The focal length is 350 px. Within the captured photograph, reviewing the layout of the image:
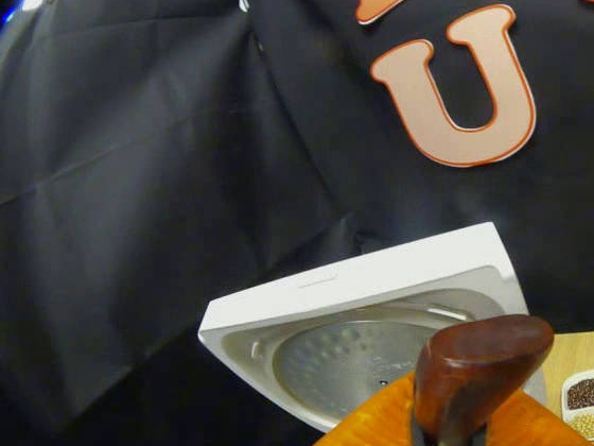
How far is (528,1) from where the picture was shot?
344 mm

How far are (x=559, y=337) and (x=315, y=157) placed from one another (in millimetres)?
741

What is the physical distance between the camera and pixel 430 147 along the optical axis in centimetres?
63.2

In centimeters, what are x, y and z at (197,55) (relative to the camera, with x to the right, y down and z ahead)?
(-30.0, -45.0, 74.7)

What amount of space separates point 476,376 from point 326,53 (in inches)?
32.85

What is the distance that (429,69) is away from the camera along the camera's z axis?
0.550 meters

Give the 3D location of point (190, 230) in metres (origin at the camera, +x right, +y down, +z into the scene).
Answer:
(-0.221, 0.018, 0.668)

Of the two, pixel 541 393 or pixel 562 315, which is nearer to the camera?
pixel 541 393

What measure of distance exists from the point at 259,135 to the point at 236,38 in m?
0.340

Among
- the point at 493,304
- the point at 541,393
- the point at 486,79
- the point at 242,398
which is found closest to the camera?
the point at 493,304

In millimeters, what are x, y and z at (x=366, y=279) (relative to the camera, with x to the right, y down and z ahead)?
(37, 35, 182)

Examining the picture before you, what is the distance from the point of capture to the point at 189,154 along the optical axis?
2.291 feet

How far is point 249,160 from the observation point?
78.1 centimetres

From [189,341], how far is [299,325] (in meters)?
0.495

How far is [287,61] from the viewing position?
797 mm

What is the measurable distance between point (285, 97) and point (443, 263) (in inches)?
31.31

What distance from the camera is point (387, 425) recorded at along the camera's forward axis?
0.086 meters

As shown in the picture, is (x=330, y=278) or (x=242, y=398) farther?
(x=242, y=398)

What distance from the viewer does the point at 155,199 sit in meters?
0.640

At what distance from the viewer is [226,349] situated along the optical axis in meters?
0.238

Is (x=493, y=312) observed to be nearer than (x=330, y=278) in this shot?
Yes

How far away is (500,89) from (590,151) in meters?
0.200

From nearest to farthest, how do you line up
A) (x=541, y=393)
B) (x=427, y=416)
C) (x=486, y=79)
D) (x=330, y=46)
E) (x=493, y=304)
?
(x=427, y=416), (x=493, y=304), (x=541, y=393), (x=486, y=79), (x=330, y=46)
